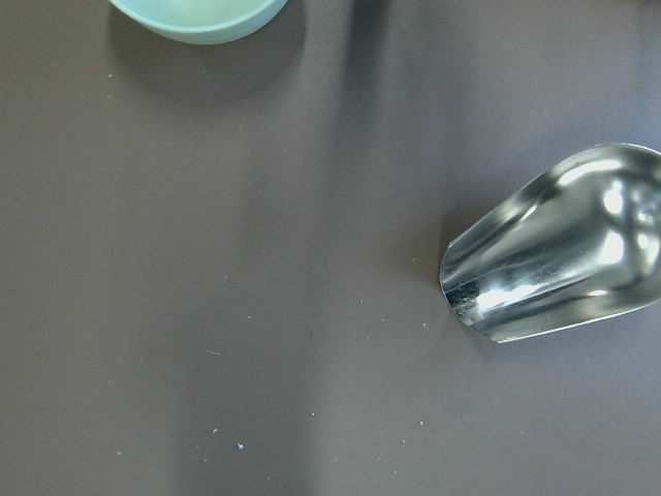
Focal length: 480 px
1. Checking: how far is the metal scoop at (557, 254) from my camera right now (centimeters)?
It's about 29.1 centimeters away.
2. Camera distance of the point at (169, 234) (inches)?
I'd estimate 12.4 inches.
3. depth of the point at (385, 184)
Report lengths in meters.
Roughly 0.313 meters.
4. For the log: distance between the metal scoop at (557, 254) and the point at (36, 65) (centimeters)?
roughly 36.1 centimeters
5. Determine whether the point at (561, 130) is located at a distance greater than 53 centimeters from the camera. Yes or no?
No.
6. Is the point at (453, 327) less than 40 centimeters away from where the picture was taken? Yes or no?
Yes.
